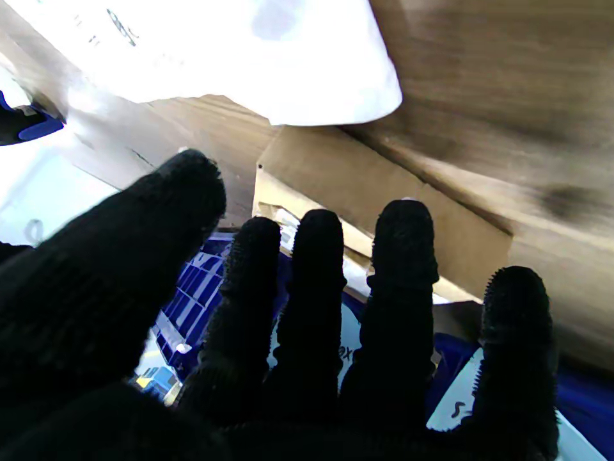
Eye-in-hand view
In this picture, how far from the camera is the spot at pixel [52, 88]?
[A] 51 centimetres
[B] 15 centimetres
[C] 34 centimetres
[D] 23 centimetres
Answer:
C
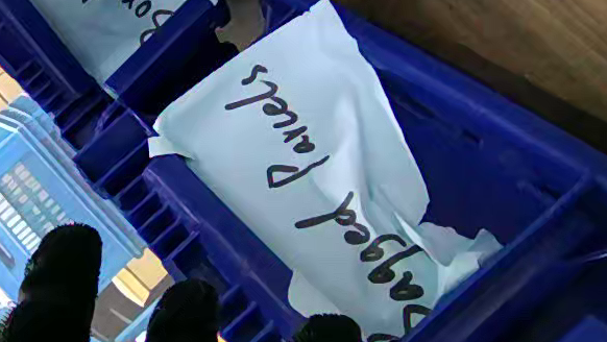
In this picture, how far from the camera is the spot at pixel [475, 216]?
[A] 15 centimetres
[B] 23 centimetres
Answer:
B
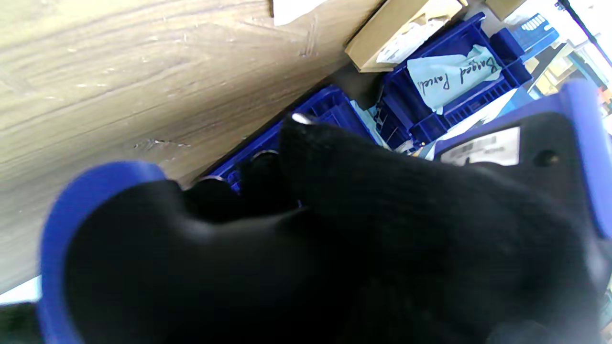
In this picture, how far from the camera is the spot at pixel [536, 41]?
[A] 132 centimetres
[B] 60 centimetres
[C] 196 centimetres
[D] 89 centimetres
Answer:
D
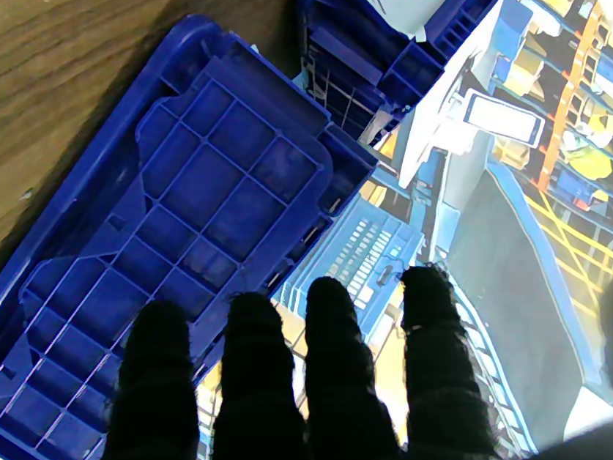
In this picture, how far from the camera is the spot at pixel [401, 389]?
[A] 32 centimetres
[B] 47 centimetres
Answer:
B
